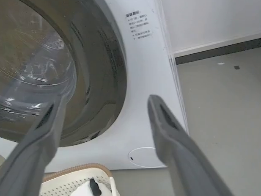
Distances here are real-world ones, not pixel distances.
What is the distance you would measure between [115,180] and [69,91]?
0.369m

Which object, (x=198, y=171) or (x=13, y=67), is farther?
(x=13, y=67)

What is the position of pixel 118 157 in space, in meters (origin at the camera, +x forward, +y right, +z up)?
(0.610, -0.036, -0.171)

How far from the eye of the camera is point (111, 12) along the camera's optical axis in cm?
31.0

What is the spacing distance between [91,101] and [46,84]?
0.154 m

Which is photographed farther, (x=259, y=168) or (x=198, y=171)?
(x=259, y=168)

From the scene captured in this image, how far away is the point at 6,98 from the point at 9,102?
0.014 metres

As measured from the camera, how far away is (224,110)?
29.68 inches

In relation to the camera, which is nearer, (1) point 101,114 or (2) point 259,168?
(1) point 101,114

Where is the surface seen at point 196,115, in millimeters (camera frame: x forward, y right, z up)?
(773, 229, -61)

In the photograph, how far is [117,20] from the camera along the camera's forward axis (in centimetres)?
32.0

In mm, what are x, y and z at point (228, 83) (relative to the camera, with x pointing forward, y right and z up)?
(835, 368, 57)

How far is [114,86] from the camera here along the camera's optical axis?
0.366 m

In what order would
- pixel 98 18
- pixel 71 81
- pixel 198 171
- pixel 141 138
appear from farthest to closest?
pixel 141 138, pixel 71 81, pixel 98 18, pixel 198 171

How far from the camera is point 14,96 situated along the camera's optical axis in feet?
1.680

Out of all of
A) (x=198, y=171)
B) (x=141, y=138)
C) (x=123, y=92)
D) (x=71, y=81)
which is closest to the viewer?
(x=198, y=171)

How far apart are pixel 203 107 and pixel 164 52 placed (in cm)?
48.8

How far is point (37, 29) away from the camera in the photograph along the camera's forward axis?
378mm

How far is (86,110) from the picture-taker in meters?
0.427

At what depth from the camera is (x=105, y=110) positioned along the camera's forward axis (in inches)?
16.26

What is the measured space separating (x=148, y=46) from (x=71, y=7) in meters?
0.140

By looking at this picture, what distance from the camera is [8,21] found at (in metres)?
0.369

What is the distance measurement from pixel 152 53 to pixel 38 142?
1.000 feet
